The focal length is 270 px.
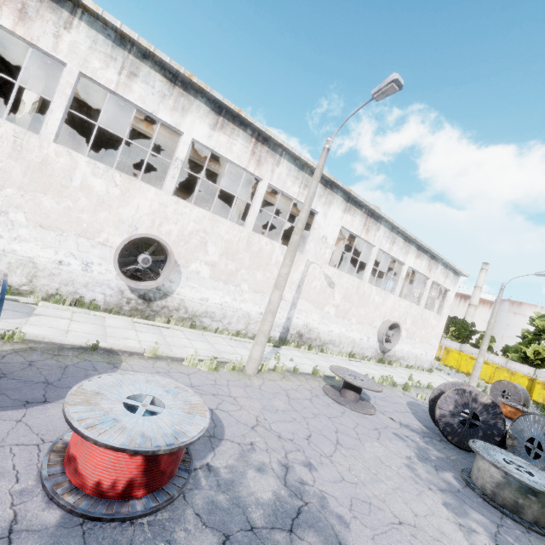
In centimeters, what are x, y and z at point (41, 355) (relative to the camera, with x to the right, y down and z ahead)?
(-531, 191, 626)

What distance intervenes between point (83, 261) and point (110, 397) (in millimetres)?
8034

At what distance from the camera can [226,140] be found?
12398mm

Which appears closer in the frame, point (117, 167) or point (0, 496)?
point (0, 496)

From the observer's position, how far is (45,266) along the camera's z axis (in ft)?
31.8

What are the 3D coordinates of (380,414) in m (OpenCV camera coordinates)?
(3.96, 5.22, 10.02)

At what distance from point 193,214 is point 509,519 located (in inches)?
529

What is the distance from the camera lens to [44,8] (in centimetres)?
869

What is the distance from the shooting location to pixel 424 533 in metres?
4.80

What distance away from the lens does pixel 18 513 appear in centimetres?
300

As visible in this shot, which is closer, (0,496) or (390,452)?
(0,496)

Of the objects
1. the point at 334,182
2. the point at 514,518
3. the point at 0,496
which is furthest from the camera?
the point at 334,182

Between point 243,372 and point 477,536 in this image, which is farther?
point 243,372

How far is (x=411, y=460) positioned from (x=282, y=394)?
3878 millimetres

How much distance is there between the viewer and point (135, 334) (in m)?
9.65

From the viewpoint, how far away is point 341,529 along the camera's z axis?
4.28 m

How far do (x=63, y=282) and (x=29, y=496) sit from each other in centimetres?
866

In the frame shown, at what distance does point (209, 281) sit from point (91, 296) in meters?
4.74

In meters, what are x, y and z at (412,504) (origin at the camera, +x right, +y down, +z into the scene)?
(2.82, 4.67, 5.48)

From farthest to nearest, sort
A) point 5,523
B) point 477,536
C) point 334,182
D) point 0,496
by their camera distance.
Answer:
point 334,182, point 477,536, point 0,496, point 5,523

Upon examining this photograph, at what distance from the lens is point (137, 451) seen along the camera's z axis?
3268 mm

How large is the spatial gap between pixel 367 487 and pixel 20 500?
18.6 feet

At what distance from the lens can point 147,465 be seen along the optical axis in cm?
359
